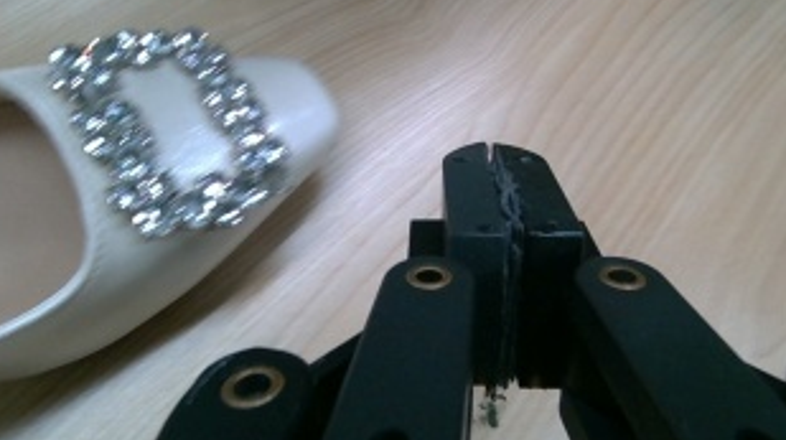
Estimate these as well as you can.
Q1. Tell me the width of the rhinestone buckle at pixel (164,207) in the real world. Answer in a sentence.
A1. Side to side, the width of the rhinestone buckle at pixel (164,207) is about 1.6 inches.

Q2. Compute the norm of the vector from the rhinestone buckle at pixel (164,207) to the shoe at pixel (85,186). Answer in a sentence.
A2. The distance of the rhinestone buckle at pixel (164,207) from the shoe at pixel (85,186) is about 0.6 inches.

